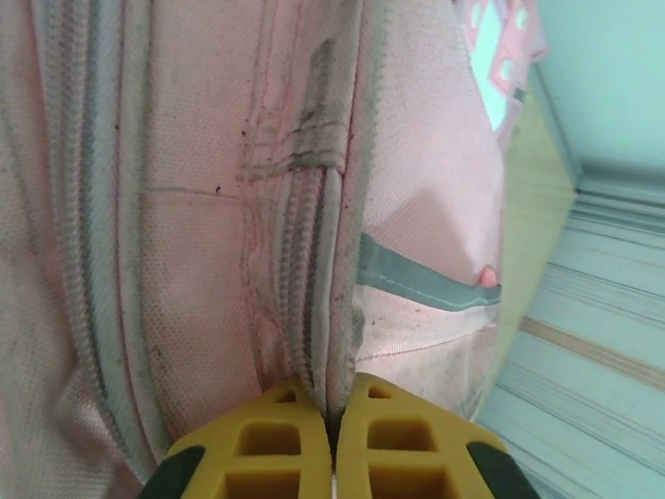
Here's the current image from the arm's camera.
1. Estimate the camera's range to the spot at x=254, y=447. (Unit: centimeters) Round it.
7
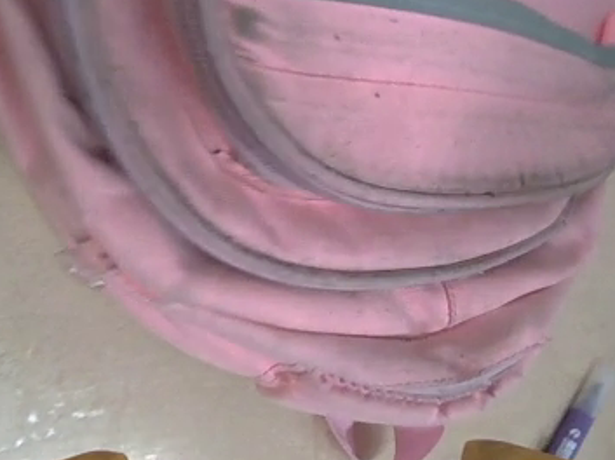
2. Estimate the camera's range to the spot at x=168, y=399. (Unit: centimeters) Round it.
24
